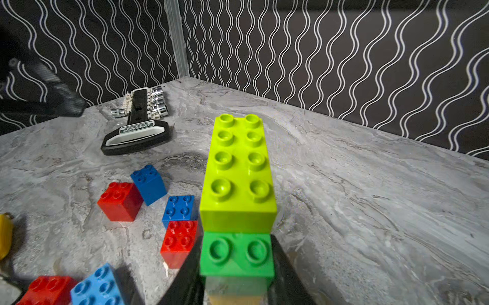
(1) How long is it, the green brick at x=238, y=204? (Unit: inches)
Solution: 2.6 in
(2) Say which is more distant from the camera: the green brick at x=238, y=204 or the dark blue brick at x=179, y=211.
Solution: the dark blue brick
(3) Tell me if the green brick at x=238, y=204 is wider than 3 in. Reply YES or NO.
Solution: NO
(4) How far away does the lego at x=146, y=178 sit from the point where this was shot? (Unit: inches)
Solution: 9.4 in
